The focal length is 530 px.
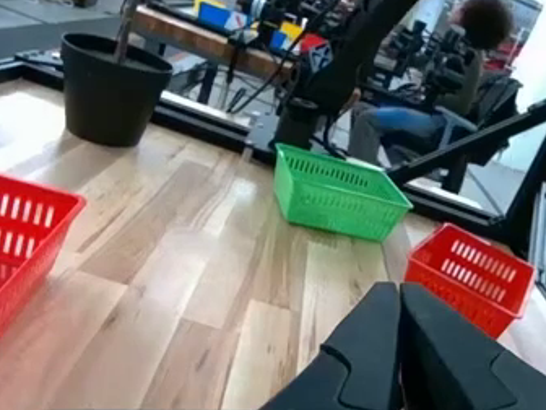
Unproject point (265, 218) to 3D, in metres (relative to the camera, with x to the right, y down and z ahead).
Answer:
(-0.006, 0.016, 0.611)

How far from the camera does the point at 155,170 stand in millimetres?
641

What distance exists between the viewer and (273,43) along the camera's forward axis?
5.750 ft

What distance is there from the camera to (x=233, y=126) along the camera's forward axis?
2.722 feet

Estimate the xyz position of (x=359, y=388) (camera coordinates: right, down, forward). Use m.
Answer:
(0.010, 0.022, 0.061)

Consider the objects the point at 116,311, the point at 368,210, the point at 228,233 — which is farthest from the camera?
the point at 368,210

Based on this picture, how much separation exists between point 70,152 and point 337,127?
1.215 feet

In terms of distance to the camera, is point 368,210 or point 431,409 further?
point 368,210

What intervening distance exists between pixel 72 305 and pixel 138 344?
0.187 ft

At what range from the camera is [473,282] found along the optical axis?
1.921ft

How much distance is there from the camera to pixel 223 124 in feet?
2.699

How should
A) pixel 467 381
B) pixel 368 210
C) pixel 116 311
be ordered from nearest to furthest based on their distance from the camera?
pixel 467 381 < pixel 116 311 < pixel 368 210

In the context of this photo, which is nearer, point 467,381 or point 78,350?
point 467,381

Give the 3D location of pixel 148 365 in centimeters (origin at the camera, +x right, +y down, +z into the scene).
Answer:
(-7.8, 10.3, 35.3)

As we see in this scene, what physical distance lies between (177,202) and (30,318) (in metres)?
0.234

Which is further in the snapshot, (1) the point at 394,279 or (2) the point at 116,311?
(1) the point at 394,279

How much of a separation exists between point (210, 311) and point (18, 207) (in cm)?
15.2

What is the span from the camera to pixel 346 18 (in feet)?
2.214

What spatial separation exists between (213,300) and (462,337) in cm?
37.7

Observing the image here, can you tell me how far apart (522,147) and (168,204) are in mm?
592

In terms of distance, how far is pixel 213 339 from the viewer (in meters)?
0.394

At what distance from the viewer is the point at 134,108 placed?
2.107ft

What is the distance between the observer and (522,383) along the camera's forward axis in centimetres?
6.0
